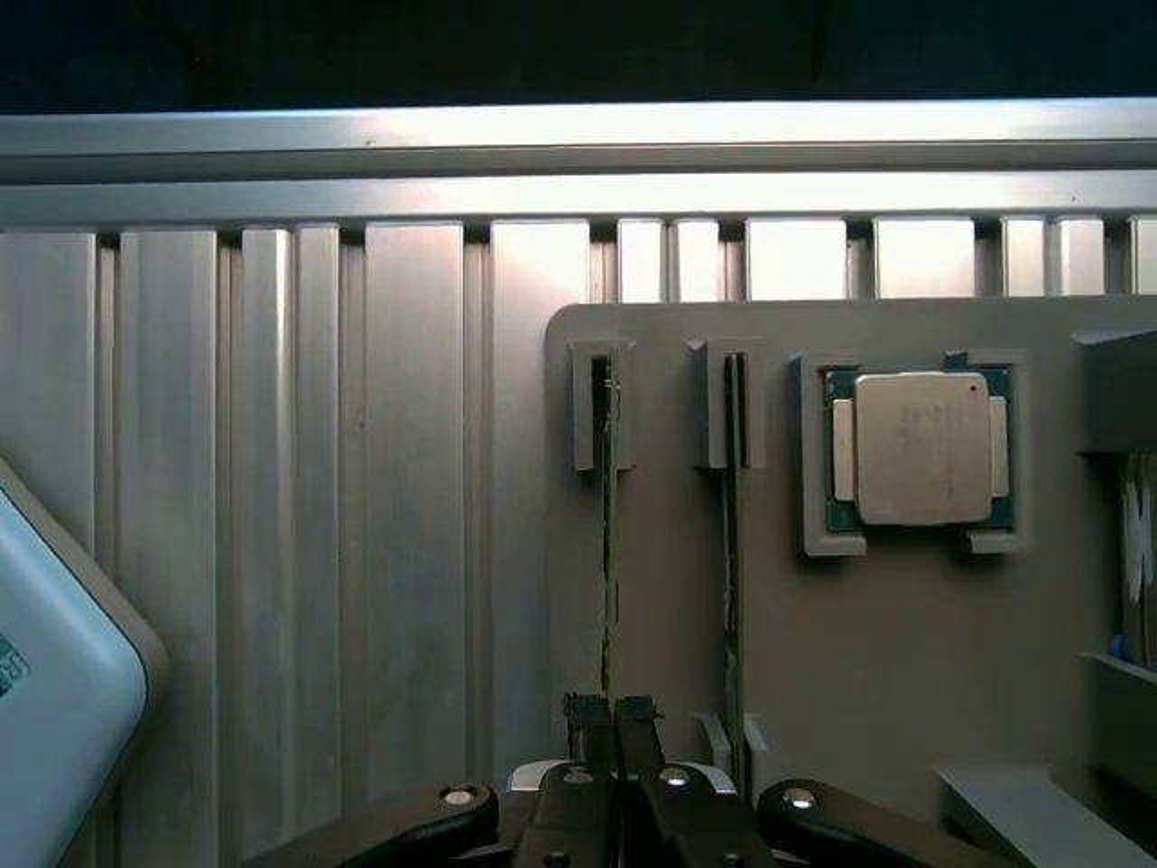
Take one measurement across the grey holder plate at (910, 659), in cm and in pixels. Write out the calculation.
True size ≈ 16.8 cm
Edge pixels: (548, 564), (1114, 555)
Size in pixels = √((1114 − 548)² + (564 − 555)²) = 566 px
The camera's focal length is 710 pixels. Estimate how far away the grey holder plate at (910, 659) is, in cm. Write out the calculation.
Distance from the camera = focal length × true size ÷ size in pixels = 710 × 16.8 ÷ 566 = 21.1 cm
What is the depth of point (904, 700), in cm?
20.9
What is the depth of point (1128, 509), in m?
0.201
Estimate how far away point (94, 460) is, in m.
0.225
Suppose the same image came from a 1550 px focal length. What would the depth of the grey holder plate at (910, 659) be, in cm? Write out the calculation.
Distance from the camera = focal length × true size ÷ size in pixels = 1550 × 16.8 ÷ 566 = 46.0 cm
